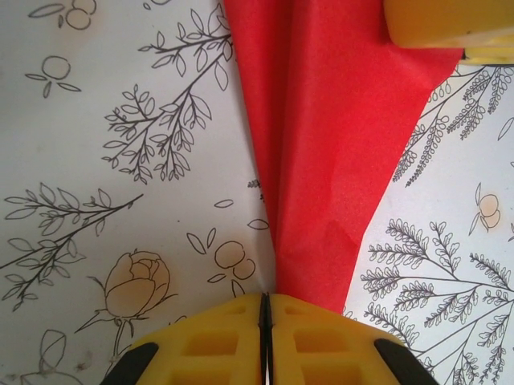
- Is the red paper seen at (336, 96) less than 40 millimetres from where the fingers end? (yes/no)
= no
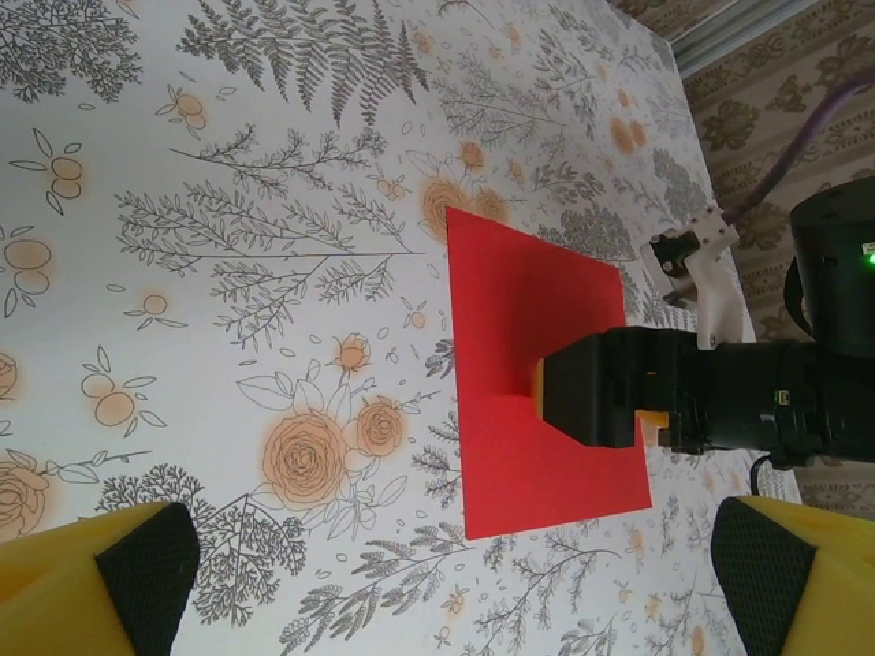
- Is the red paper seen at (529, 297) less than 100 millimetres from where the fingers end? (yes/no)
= no
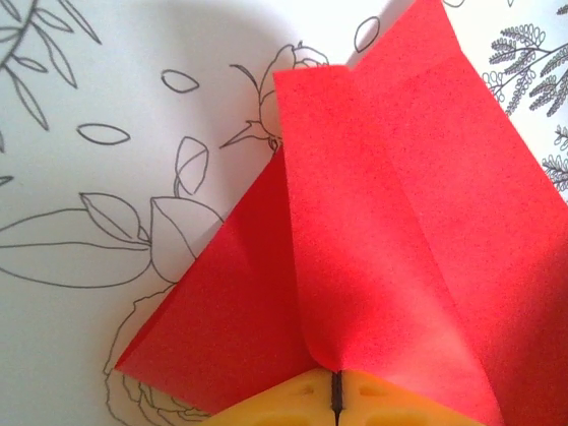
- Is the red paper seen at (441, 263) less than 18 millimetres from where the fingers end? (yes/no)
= no
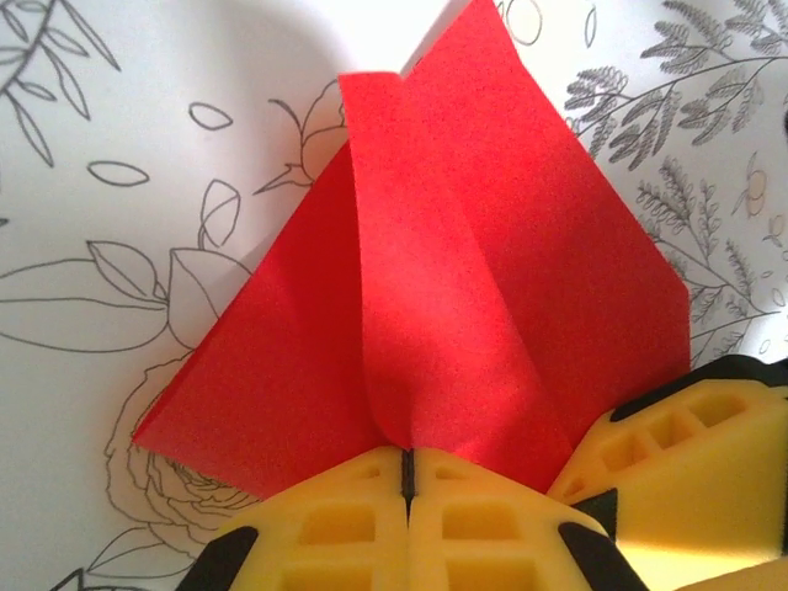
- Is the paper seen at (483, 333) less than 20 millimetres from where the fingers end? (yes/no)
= no
